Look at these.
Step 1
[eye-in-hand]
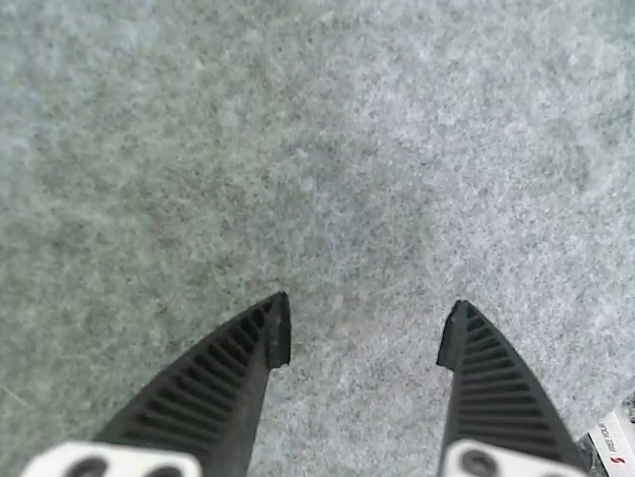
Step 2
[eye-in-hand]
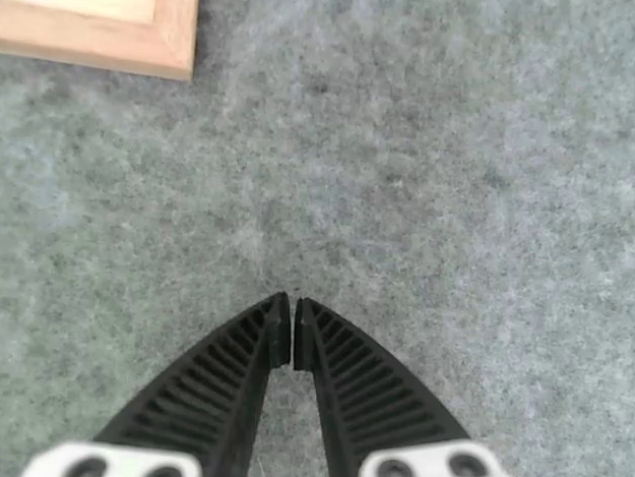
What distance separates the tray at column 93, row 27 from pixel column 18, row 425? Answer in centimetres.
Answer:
Roughly 10.2 cm.
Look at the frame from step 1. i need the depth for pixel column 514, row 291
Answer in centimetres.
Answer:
Roughly 15.8 cm.
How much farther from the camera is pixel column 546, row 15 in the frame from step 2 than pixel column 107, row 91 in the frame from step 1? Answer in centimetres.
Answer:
3.8 cm.
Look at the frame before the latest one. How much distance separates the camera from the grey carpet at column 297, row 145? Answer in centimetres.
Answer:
Roughly 13.4 cm.
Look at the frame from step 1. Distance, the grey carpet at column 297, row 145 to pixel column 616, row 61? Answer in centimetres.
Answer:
Roughly 12.8 cm.
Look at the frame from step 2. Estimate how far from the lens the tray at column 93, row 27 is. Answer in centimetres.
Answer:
Roughly 11.5 cm.
